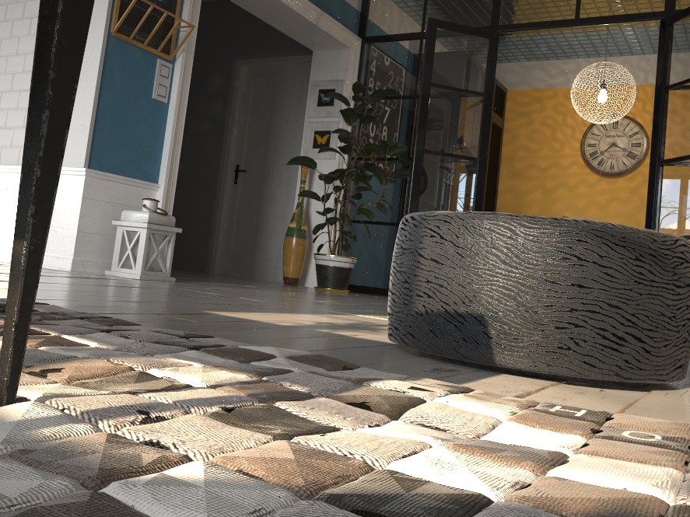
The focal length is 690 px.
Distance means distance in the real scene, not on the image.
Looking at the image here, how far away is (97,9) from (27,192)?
383cm

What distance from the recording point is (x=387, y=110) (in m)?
6.17

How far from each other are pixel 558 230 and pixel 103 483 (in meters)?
1.12

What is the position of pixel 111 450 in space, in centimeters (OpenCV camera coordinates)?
(-18, 15, 54)

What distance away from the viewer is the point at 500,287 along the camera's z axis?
1.42 meters

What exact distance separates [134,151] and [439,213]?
313cm

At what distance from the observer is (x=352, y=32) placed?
6.29m

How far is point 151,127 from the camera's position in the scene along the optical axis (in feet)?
14.2

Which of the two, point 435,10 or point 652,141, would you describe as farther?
point 435,10

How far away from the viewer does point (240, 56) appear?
7.23 meters

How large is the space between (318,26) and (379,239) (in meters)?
1.92

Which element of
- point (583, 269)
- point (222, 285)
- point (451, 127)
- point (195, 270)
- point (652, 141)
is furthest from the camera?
point (195, 270)

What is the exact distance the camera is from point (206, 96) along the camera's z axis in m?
7.43

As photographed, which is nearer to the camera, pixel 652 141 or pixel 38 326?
pixel 38 326

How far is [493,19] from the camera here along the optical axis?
5.69 meters

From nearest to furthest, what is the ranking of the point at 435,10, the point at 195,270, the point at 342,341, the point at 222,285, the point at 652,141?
the point at 342,341
the point at 222,285
the point at 652,141
the point at 435,10
the point at 195,270

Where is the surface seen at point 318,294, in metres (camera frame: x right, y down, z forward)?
(-0.18, 0.25, 4.86)

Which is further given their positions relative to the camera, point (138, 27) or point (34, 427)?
point (138, 27)

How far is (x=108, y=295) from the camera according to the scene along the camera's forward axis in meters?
2.46

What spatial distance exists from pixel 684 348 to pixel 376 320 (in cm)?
135

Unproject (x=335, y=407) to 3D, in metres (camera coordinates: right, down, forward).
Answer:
(-0.01, 0.18, 0.83)

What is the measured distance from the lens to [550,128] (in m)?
8.06

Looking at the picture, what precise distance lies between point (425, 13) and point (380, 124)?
3.51 feet
